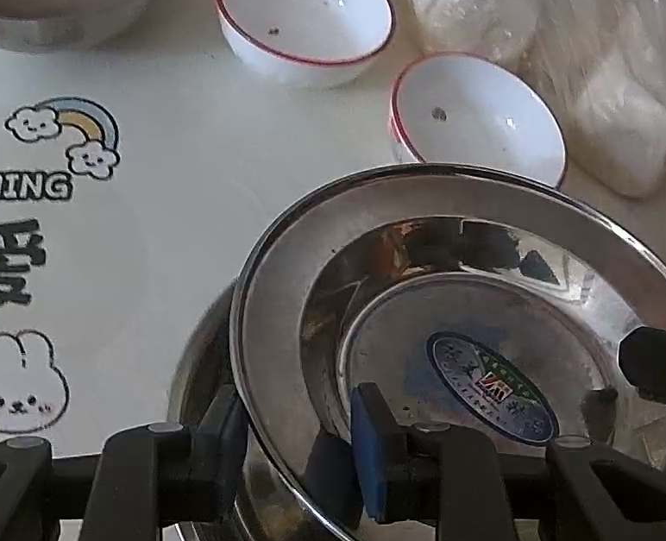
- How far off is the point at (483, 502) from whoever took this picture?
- 78 mm
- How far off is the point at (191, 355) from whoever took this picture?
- 211 mm
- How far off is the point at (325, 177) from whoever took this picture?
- 298 mm
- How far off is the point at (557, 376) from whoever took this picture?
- 193 mm
